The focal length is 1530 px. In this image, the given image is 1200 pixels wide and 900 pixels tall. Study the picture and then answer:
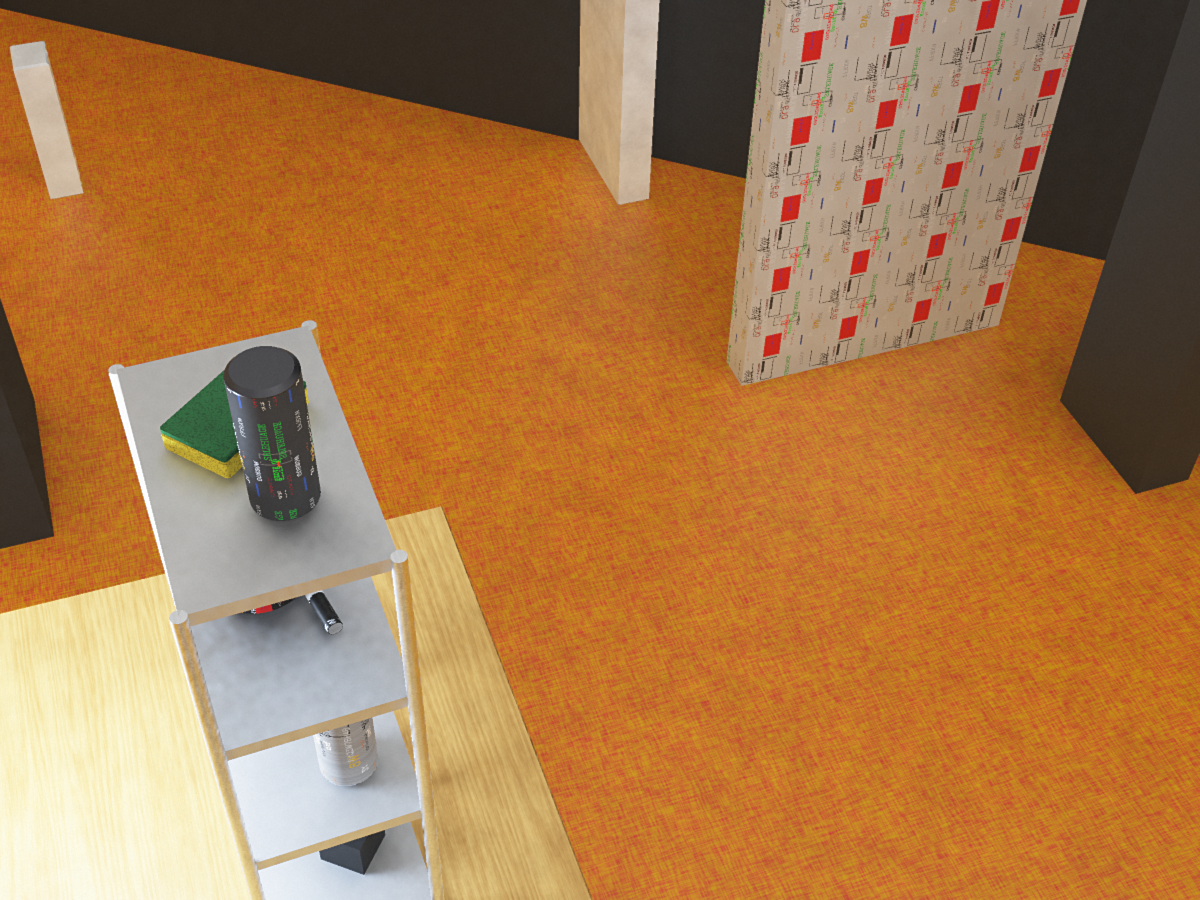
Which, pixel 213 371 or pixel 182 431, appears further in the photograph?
pixel 213 371

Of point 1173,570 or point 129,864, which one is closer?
point 129,864

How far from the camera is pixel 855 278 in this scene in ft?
9.22

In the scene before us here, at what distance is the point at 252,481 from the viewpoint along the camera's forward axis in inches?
43.83

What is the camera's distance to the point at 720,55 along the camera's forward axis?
3.19m

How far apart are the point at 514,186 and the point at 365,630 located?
2.18 m

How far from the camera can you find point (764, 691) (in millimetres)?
2422

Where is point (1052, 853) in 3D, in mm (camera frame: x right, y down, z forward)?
(658, 587, 2231)

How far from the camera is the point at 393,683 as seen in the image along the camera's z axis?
49.21 inches

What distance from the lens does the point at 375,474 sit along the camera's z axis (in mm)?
2734

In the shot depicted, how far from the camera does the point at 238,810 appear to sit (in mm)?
1254

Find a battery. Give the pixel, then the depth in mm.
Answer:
[325,612], 1282 mm

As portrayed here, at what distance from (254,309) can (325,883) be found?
1744 millimetres

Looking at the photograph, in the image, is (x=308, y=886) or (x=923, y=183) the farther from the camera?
(x=923, y=183)

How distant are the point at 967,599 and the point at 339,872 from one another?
1375 millimetres

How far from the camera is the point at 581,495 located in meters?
2.71

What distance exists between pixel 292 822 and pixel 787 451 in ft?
5.25

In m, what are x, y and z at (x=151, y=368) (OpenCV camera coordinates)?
(-0.367, -0.067, 1.255)
